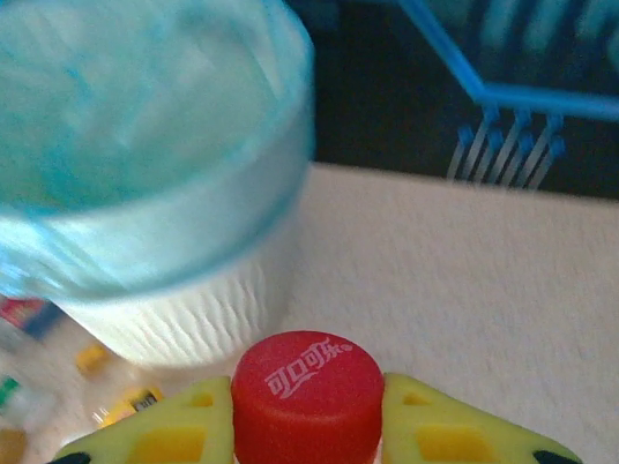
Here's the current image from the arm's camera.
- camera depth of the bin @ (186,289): 0.307 metres
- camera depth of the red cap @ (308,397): 0.078 metres
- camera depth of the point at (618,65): 0.465 metres
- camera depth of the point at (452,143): 0.583 metres
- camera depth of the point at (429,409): 0.075 metres
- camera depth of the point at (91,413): 0.447 metres
